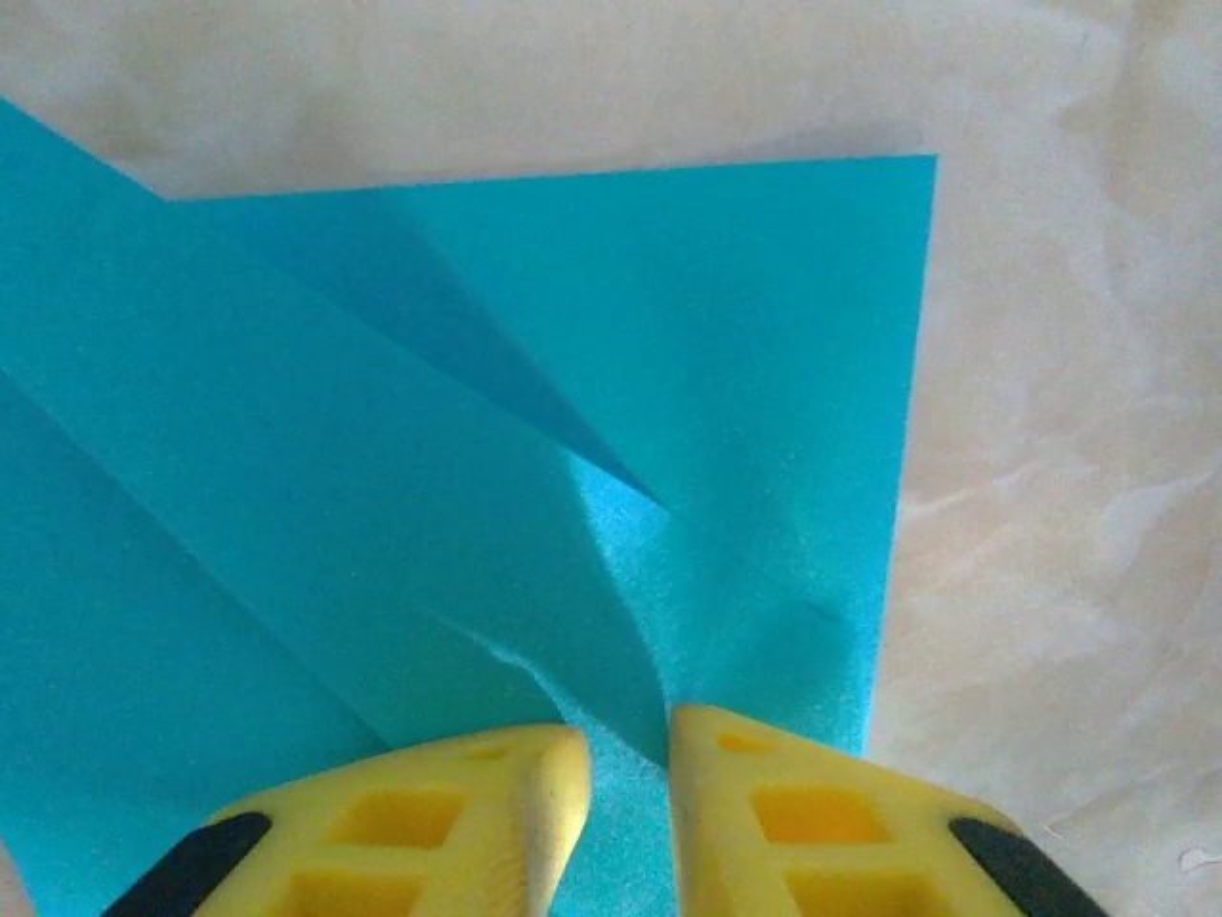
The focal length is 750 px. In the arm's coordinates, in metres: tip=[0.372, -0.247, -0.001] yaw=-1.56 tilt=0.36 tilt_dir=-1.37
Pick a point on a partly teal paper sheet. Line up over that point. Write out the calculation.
Partly teal paper sheet: at (291, 558)
Going straight down, the gripper lands at: (604, 739)
Offset right in the image: about -0.033 m
Offset up in the image: about 0.029 m
Image right, in the arm's axes = (cos(yaw), sin(yaw)) = (cos(-1.56), sin(-1.56)) = (0.011, -1.000)
Image up, in the arm's axes = (-sin(yaw), cos(yaw)) = (1.000, 0.011)
Move = offset right * image right + offset up * image up = -0.033 * (0.011, -1.000) + 0.029 * (1.000, 0.011) = (0.029, 0.033) m
New position = tip + move = (0.372, -0.247) + (0.029, 0.033) = (0.401, -0.214) m
Distance to move = sqrt(0.029^2 + 0.033^2) = 0.044 m
Lined up to begin with (within 0.02 m)? 0.044 >= 0.02, so no
